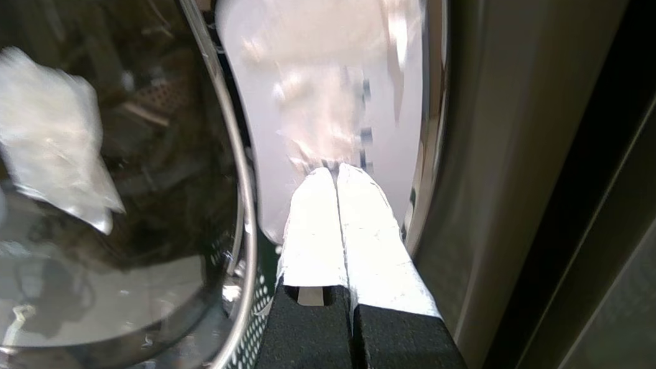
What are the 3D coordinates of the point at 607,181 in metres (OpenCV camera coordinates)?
(0.124, -0.001, 0.186)

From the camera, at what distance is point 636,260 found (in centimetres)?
19.5

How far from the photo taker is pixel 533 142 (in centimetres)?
17.1

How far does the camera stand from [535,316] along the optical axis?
0.26m

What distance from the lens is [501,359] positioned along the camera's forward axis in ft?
1.00

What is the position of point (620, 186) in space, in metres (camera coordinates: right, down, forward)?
(0.128, 0.001, 0.183)

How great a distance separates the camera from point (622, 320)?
221 millimetres

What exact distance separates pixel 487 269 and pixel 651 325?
0.277ft

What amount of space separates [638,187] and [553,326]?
116 millimetres

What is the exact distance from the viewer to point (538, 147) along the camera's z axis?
0.575ft

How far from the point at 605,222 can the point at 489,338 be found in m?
0.13

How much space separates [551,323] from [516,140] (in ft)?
0.49

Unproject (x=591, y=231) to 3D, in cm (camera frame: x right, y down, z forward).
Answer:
(12.9, 2.3, 20.4)

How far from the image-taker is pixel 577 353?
0.837 ft

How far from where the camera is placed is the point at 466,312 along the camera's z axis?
237mm

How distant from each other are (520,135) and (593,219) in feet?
0.23

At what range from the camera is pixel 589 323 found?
23.5cm

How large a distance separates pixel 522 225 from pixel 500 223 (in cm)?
2.0
